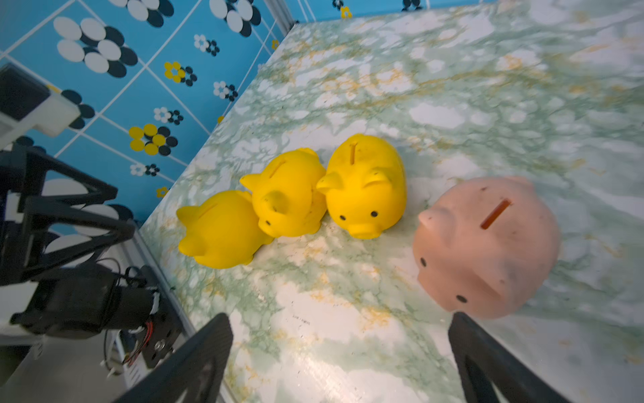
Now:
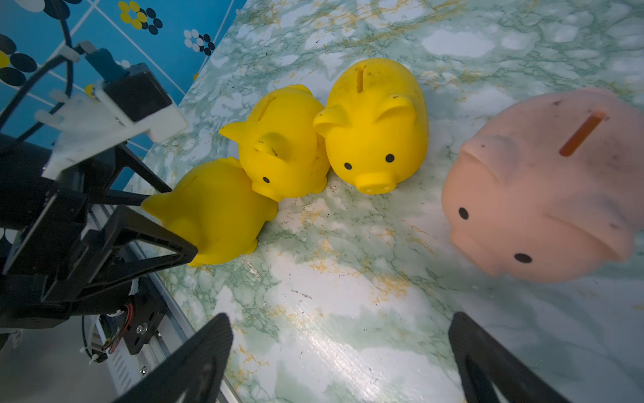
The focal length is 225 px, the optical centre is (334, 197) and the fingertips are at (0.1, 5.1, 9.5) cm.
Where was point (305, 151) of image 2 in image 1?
[304, 207]
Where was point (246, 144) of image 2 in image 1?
[258, 194]
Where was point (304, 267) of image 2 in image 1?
[304, 296]
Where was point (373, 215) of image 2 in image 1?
[364, 254]
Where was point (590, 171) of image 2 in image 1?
[498, 241]
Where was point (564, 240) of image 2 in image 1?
[483, 288]
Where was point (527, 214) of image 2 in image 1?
[460, 267]
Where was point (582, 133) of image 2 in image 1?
[495, 214]
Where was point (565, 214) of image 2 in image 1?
[480, 271]
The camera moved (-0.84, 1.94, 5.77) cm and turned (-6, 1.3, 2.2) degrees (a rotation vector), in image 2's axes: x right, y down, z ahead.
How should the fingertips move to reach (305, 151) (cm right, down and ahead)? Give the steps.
Same point in image 1: (304, 207)
Lens distortion: small, but non-square pixels can throw off triangulation
Depth ≈ 22.7 cm
Right of the camera ≈ -2.9 cm
Down from the camera ≈ -4.3 cm
Offset = (right, down, depth) - fingertips = (-2.9, -4.3, 22.7) - (0.1, 5.1, 9.5) = (-3.0, -9.4, 13.2) cm
Between the fingers? no
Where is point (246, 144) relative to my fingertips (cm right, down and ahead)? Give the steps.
Same point in image 1: (258, 194)
Lens distortion: small, but non-square pixels can throw off triangulation
Depth ≈ 22.6 cm
Right of the camera ≈ -8.9 cm
Down from the camera ≈ -5.0 cm
Offset = (right, down, depth) - fingertips = (-8.9, -5.0, 22.6) - (0.1, 5.1, 9.5) = (-9.0, -10.1, 13.1) cm
Between the fingers? no
